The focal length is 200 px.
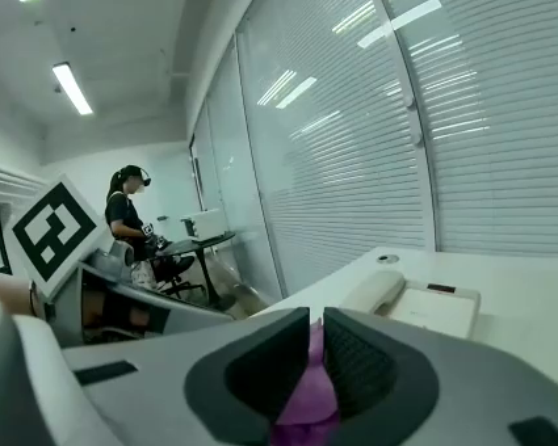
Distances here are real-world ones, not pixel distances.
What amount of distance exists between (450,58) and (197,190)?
4.550m

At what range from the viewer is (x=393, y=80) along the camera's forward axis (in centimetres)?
44.3

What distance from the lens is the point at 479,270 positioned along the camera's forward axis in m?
0.311

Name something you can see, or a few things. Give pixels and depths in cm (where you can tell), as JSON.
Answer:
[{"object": "telephone", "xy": [411, 301], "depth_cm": 23.0}, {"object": "cloth", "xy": [313, 394]}, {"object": "person", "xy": [129, 213]}]

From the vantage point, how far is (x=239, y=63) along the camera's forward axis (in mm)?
1272

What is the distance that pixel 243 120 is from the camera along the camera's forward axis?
53.81 inches

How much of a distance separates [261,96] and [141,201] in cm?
384.7

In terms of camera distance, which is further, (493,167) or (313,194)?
(313,194)

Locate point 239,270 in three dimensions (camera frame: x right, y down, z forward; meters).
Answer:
(-0.521, 0.626, 2.608)

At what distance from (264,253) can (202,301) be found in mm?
1297

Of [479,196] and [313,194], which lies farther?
[313,194]

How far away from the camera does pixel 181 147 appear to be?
13.262ft

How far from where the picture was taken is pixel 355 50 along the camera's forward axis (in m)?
0.511

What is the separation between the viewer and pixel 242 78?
128.9cm

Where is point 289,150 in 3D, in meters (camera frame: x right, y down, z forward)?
(0.048, -0.379, 0.993)

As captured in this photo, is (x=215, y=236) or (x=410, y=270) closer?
(x=410, y=270)

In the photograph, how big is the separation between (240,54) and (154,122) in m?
3.554

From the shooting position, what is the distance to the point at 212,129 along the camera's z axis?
2.249 meters
